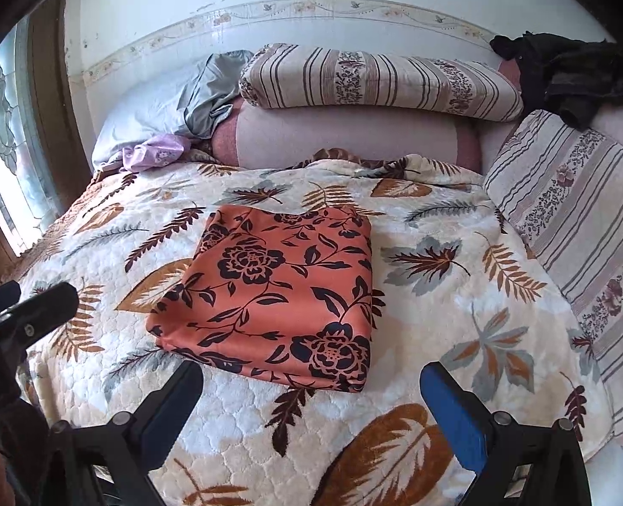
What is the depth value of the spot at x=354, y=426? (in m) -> ~0.202 m.
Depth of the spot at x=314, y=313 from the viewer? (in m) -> ~0.257 m.
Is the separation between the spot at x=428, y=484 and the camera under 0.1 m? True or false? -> False.
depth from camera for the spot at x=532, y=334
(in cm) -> ~26.3 cm.
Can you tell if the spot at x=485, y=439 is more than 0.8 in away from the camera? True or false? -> True.
